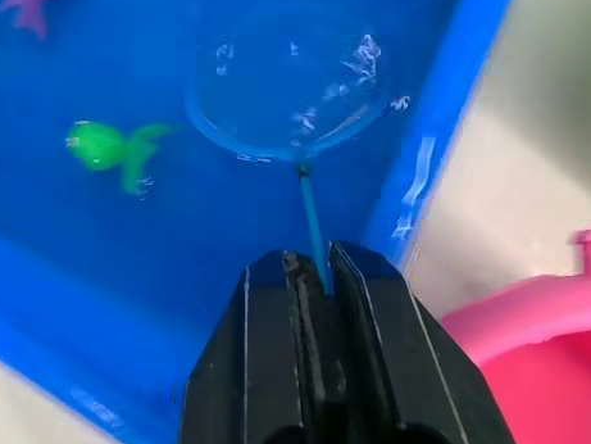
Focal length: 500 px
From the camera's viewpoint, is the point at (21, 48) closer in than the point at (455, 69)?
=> no
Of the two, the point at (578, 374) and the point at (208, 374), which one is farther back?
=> the point at (578, 374)
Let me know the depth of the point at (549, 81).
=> roughly 7.0 inches
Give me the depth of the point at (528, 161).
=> roughly 7.0 inches
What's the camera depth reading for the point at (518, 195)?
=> roughly 7.0 inches
